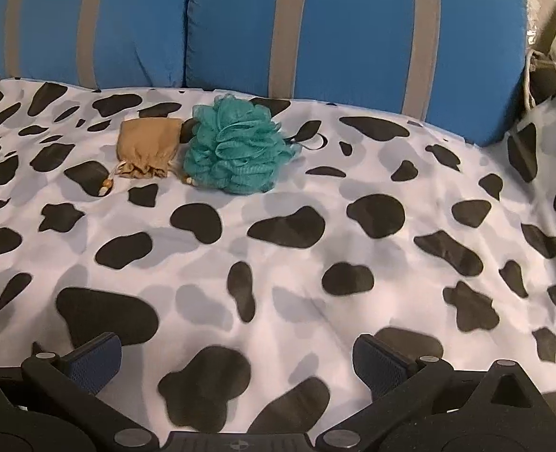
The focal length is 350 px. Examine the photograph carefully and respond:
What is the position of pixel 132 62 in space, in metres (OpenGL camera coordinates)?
(-0.261, 0.310, -0.572)

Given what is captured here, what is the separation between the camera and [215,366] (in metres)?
0.259

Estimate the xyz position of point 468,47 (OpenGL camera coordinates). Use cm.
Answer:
(31.0, 28.6, -45.6)

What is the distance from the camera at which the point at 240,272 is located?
333mm

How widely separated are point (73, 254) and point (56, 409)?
318 mm

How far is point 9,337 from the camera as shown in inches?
9.85

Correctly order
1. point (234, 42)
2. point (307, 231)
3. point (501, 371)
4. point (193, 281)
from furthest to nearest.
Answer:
1. point (234, 42)
2. point (307, 231)
3. point (193, 281)
4. point (501, 371)

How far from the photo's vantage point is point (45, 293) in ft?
0.943

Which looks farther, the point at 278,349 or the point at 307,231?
the point at 307,231

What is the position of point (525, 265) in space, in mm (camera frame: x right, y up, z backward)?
(305, -40, -356)

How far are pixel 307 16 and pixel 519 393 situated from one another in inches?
22.31

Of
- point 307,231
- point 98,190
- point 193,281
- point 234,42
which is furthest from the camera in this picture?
point 234,42

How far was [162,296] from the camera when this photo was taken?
0.305 m

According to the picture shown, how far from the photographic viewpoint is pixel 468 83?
19.04 inches

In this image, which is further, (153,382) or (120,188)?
(120,188)

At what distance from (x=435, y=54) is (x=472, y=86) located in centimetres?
7.9

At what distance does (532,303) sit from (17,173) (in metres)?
0.709

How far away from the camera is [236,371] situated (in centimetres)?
25.8

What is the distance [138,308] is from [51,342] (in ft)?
0.290

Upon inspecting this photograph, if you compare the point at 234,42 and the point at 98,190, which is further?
the point at 234,42

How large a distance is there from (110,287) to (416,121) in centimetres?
50.9

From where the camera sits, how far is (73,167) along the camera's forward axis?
1.407 ft

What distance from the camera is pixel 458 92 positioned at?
1.628 ft
